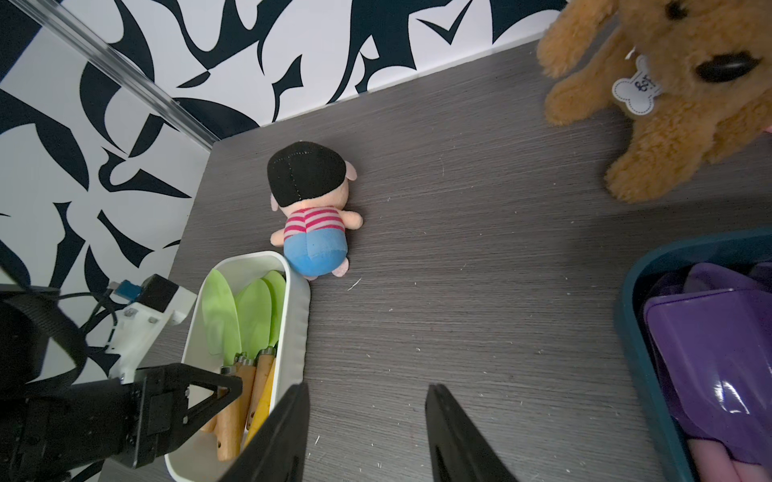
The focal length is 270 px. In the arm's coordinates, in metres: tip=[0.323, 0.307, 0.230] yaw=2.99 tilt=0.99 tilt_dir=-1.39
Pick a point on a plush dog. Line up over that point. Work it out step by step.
Plush dog: at (682, 64)
Spot straight below the gripper: (471, 387)
Error right in the picture ≈ 0.178 m
Error up in the picture ≈ 0.181 m
Picture right, in the arm's axes = (cos(yaw), sin(yaw)) = (cos(2.99), sin(2.99)) = (-0.989, 0.151)
Picture up, in the arm's axes = (-sin(yaw), cos(yaw)) = (-0.151, -0.989)
Move = error right * picture right + error up * picture up = 0.178 * (-0.989, 0.151) + 0.181 * (-0.151, -0.989) = (-0.203, -0.152) m
Target = tip + move = (0.323, 0.307) + (-0.203, -0.152) = (0.120, 0.155) m
Length of the move = sqrt((-0.203)^2 + (-0.152)^2) = 0.254 m
Already lined up (within 0.02 m)? 0.254 >= 0.02, so no
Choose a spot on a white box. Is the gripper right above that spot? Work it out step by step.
White box: at (194, 464)
Spot straight below the gripper: (471, 387)
Error right in the picture ≈ -0.307 m
Error up in the picture ≈ -0.078 m
Picture right, in the arm's axes = (cos(yaw), sin(yaw)) = (cos(2.99), sin(2.99)) = (-0.989, 0.151)
Picture up, in the arm's axes = (-sin(yaw), cos(yaw)) = (-0.151, -0.989)
Move = error right * picture right + error up * picture up = -0.307 * (-0.989, 0.151) + (-0.078) * (-0.151, -0.989) = (0.315, 0.031) m
Target = tip + move = (0.323, 0.307) + (0.315, 0.031) = (0.638, 0.338) m
Length of the move = sqrt(0.315^2 + 0.031^2) = 0.317 m
Lined up (within 0.02 m)? 0.317 >= 0.02, so no
